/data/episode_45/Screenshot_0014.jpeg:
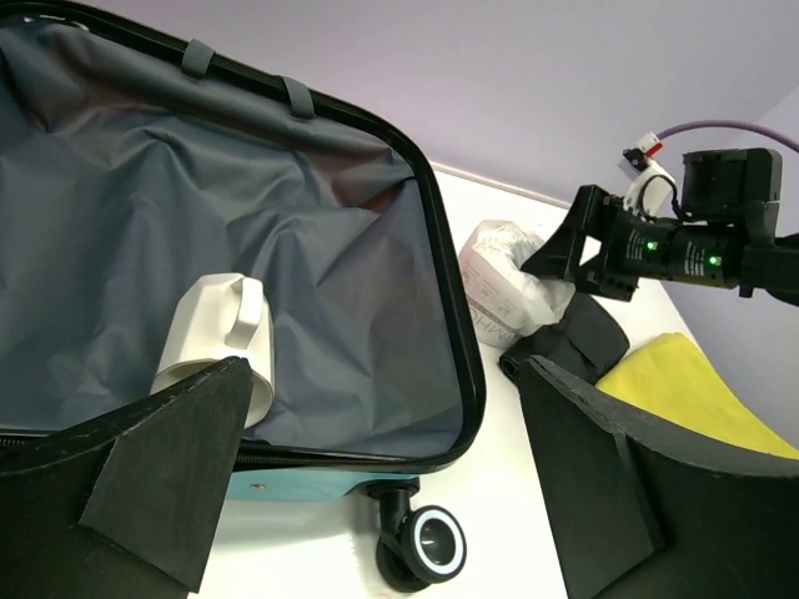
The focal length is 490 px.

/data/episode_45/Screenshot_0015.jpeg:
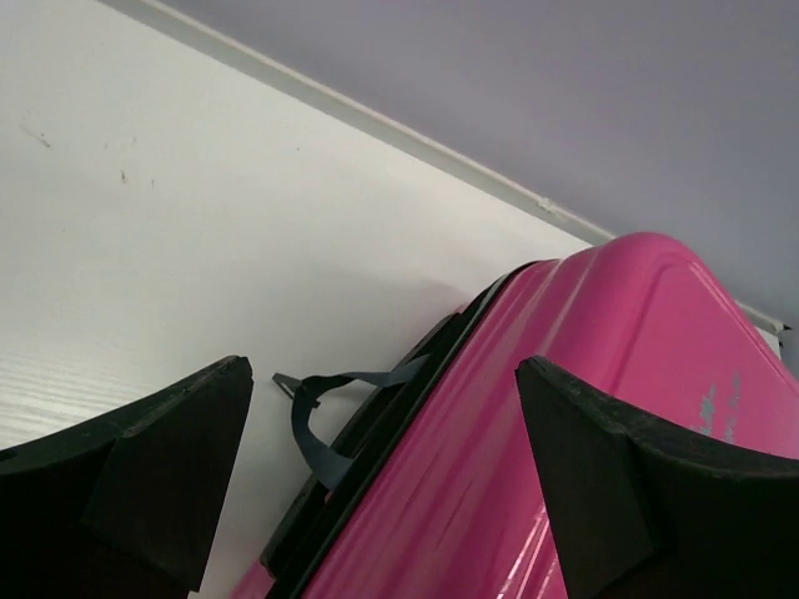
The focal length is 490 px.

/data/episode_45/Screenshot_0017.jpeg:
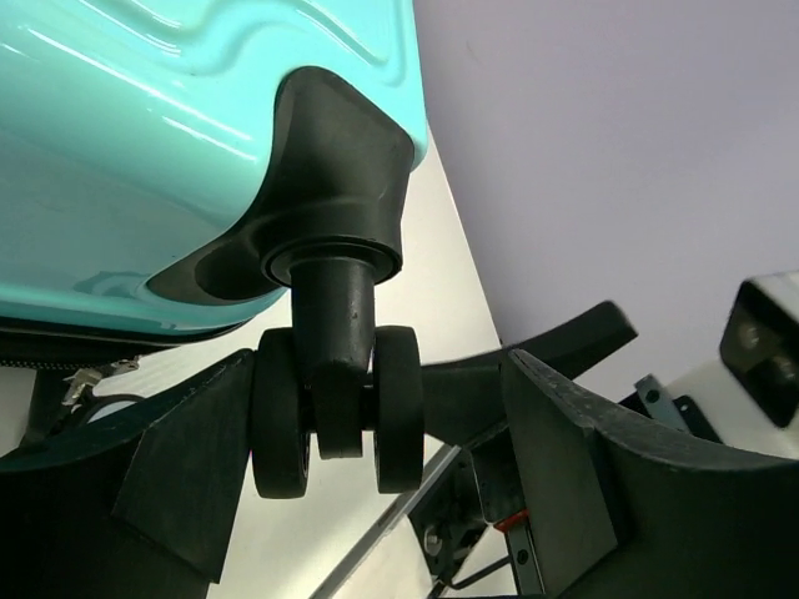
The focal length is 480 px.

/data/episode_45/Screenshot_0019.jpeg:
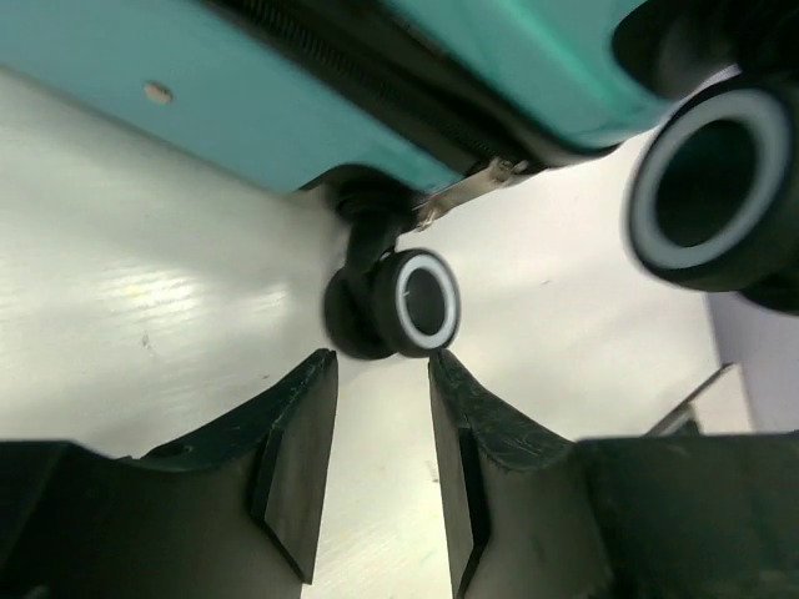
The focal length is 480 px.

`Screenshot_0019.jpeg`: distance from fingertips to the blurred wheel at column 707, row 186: 4 inches
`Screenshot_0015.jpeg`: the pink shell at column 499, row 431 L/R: right
